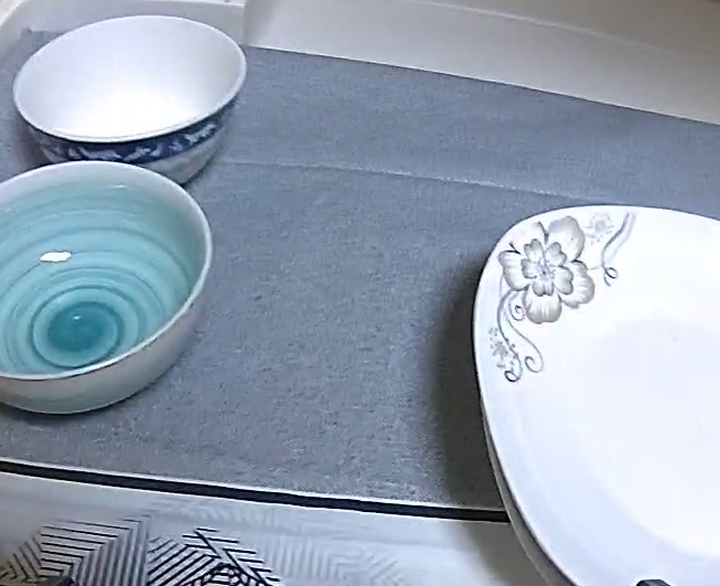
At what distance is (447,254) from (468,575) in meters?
0.17

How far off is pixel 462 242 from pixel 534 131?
10.5cm

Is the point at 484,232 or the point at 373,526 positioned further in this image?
the point at 484,232

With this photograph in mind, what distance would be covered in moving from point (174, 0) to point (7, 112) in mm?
125

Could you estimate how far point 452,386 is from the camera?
1.131 ft

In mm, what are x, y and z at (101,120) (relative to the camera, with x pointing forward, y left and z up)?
(425, 139, 96)

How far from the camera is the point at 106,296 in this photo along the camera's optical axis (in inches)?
14.12

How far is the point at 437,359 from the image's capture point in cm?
35.4

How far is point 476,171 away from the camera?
0.44m

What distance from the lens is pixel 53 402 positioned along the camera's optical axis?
0.966 feet

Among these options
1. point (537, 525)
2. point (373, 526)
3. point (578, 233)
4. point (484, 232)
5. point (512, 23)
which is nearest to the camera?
point (537, 525)

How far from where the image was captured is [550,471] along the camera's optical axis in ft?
0.96

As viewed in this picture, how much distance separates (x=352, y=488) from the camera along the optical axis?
0.31 meters

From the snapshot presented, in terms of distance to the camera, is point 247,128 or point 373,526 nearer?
point 373,526

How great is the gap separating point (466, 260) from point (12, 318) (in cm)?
21.3

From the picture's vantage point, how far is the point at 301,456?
31.7 cm

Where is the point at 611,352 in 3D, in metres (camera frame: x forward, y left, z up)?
(0.335, -0.106, -0.024)

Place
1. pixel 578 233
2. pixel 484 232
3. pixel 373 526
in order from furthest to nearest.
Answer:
1. pixel 484 232
2. pixel 578 233
3. pixel 373 526

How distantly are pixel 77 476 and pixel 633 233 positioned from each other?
259 mm

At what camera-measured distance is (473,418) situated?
33.5cm

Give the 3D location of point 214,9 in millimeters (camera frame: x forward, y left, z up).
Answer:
(480, 89, 176)

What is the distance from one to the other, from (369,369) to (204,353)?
71mm

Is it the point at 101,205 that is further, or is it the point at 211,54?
the point at 211,54
